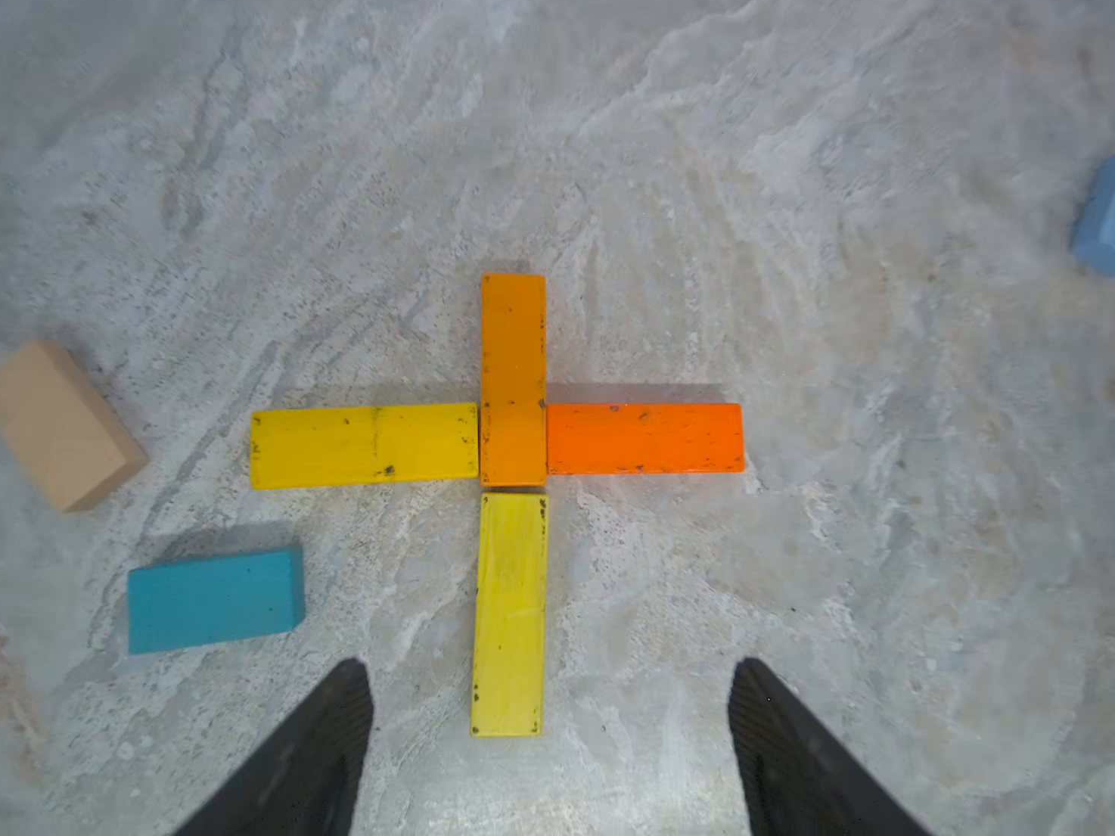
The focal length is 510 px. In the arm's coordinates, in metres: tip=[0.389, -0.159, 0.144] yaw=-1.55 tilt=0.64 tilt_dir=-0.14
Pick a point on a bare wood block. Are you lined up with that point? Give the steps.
Bare wood block: pixel (57, 424)
Spot straight below the gripper: (522, 567)
Gap right in the image ≈ -0.178 m
Gap up in the image ≈ 0.054 m
Image right, in the arm's axes = (cos(yaw), sin(yaw)) = (cos(-1.55), sin(-1.55)) = (0.021, -1.000)
Image up, in the arm's axes = (-sin(yaw), cos(yaw)) = (1.000, 0.021)
Move = gap right × image right + gap up × image up = -0.178 × (0.021, -1.000) + 0.054 × (1.000, 0.021) = (0.050, 0.179) m
New position = tip + move = (0.389, -0.159) + (0.050, 0.179) = (0.439, 0.020) m
Length of the move = √(0.050² + 0.179²) = 0.186 m
Lined up (within 0.02 m)? 0.186 ≥ 0.02, so no
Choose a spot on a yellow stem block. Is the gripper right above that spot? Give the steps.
Yellow stem block: pixel (507, 611)
Spot straight below the gripper: (522, 567)
Gap right in the image ≈ -0.005 m
Gap up in the image ≈ -0.016 m
Image right, in the arm's axes = (cos(yaw), sin(yaw)) = (cos(-1.55), sin(-1.55)) = (0.021, -1.000)
Image up, in the arm's axes = (-sin(yaw), cos(yaw)) = (1.000, 0.021)
Move = gap right × image right + gap up × image up = -0.005 × (0.021, -1.000) + (-0.016) × (1.000, 0.021) = (-0.016, 0.005) m
New position = tip + move = (0.389, -0.159) + (-0.016, 0.005) = (0.373, -0.154) m
Length of the move = √((-0.016)² + 0.005²) = 0.017 m
Lined up (within 0.02 m)? 0.017 < 0.02, so yes
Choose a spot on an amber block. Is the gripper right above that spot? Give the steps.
Amber block: pixel (512, 379)
Spot straight below the gripper: (522, 567)
Gap right in the image ≈ -0.005 m
Gap up in the image ≈ 0.072 m
Image right, in the arm's axes = (cos(yaw), sin(yaw)) = (cos(-1.55), sin(-1.55)) = (0.021, -1.000)
Image up, in the arm's axes = (-sin(yaw), cos(yaw)) = (1.000, 0.021)
Move = gap right × image right + gap up × image up = -0.005 × (0.021, -1.000) + 0.072 × (1.000, 0.021) = (0.072, 0.007) m
New position = tip + move = (0.389, -0.159) + (0.072, 0.007) = (0.461, -0.152) m
Length of the move = √(0.072² + 0.007²) = 0.072 m
Lined up (within 0.02 m)? 0.072 ≥ 0.02, so no
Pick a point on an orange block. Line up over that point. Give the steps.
Orange block: pixel (646, 438)
Spot straight below the gripper: (522, 567)
Gap right in the image ≈ 0.053 m
Gap up in the image ≈ 0.049 m
Image right, in the arm's axes = (cos(yaw), sin(yaw)) = (cos(-1.55), sin(-1.55)) = (0.021, -1.000)
Image up, in the arm's axes = (-sin(yaw), cos(yaw)) = (1.000, 0.021)
Move = gap right × image right + gap up × image up = 0.053 × (0.021, -1.000) + 0.049 × (1.000, 0.021) = (0.050, -0.052) m
New position = tip + move = (0.389, -0.159) + (0.050, -0.052) = (0.439, -0.211) m
Length of the move = √(0.050² + (-0.052)²) = 0.072 m
Already lined up (within 0.02 m)? 0.072 ≥ 0.02, so no
